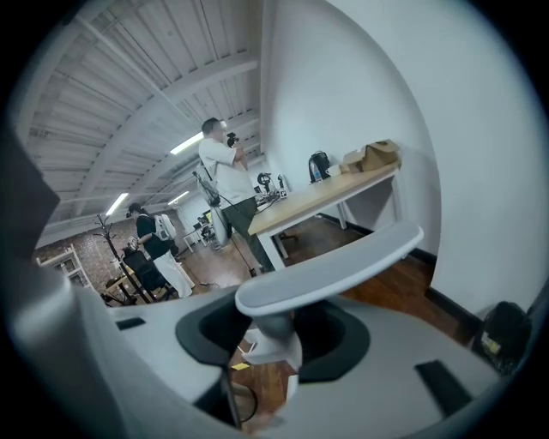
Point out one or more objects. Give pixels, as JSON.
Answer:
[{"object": "pale shaft", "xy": [277, 341]}]

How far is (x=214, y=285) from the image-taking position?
5.478 feet

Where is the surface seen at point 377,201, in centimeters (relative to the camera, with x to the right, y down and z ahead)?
(91.3, -14.1, 94.1)

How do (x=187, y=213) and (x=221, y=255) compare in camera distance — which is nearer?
(x=221, y=255)

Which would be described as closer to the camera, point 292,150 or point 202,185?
point 202,185

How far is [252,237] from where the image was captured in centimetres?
114.2

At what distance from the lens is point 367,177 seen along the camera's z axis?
0.606 m

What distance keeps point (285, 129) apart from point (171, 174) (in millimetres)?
4094

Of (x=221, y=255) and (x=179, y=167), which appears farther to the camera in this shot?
(x=179, y=167)

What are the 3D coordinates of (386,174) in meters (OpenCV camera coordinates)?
(0.664, -0.251, 0.593)

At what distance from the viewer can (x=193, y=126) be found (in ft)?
7.768

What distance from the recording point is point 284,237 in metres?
2.064

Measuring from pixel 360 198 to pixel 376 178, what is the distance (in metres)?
0.651

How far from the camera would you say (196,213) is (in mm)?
5044

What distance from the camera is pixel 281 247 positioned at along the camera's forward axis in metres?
1.598

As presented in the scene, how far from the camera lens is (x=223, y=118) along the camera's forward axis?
105.44 inches

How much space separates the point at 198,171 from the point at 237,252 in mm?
1912

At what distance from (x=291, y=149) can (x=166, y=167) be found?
11.030 feet
